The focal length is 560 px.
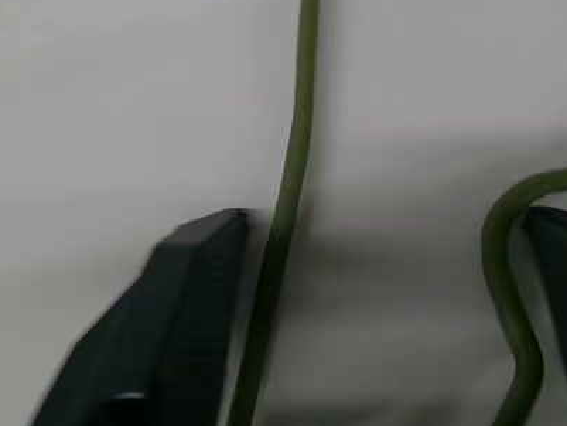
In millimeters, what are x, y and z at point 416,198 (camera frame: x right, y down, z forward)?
(24, -3, 99)

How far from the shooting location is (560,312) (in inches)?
3.20

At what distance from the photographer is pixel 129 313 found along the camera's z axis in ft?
0.230

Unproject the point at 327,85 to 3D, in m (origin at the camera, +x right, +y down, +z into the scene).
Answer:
(0.008, -0.024, 0.103)

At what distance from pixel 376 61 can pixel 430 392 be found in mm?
60

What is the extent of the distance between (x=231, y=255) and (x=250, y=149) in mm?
26

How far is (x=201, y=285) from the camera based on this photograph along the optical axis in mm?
76

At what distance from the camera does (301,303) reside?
0.325 ft

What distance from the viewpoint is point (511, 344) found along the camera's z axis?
91 mm

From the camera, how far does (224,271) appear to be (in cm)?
8.3

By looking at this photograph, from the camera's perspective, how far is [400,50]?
0.103 metres

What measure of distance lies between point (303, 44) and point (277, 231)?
36 mm

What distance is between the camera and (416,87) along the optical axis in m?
0.102

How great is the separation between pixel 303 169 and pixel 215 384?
0.040m

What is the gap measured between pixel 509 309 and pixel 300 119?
4.9cm

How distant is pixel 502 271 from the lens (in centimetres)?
9.2

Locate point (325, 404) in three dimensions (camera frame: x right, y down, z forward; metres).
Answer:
(0.007, 0.032, 0.097)
